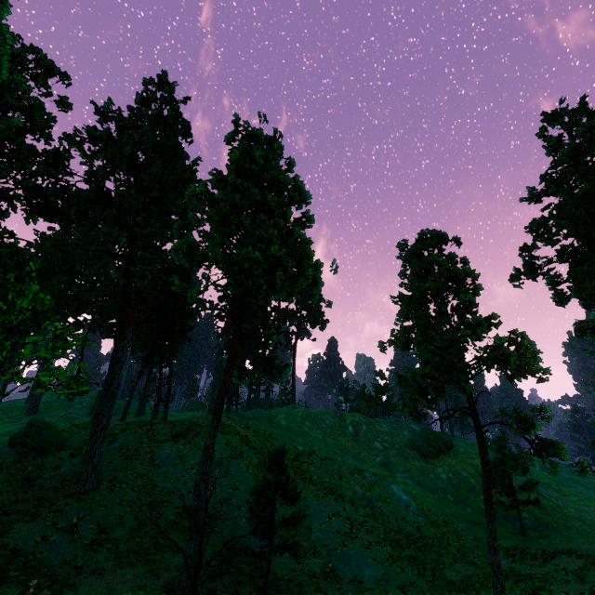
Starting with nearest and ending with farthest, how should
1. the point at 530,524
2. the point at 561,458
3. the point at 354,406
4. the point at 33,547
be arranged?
the point at 33,547 → the point at 561,458 → the point at 530,524 → the point at 354,406

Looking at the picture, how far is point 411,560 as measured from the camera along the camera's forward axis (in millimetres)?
21484

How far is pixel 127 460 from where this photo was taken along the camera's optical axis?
21219 mm

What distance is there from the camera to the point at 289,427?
1535 inches

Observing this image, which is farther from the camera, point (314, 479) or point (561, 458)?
point (314, 479)

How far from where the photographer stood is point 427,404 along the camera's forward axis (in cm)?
1602

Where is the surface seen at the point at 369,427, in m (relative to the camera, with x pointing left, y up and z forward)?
(-11.21, -20.18, 46.28)

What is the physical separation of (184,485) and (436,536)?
22.9m

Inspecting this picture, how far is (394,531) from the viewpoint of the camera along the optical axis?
24.7 metres

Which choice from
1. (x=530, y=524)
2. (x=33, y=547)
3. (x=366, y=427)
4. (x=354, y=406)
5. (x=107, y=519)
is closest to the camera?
(x=33, y=547)

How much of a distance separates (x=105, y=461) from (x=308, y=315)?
41833 mm

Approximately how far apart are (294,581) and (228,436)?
1332cm

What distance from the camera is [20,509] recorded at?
50.2 ft

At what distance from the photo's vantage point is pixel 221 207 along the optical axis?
1381 cm

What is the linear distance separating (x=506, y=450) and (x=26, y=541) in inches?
958

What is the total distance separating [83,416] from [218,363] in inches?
869

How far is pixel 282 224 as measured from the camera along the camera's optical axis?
1496 cm

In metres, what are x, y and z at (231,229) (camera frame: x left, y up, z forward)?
(3.36, 3.50, 15.23)

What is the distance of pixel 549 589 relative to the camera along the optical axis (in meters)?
19.3

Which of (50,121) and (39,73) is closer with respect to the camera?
(39,73)

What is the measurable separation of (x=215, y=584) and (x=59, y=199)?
90.4 feet

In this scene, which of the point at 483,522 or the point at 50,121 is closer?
the point at 50,121

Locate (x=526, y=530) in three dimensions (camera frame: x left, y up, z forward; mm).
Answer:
(-22845, -23215, 29656)
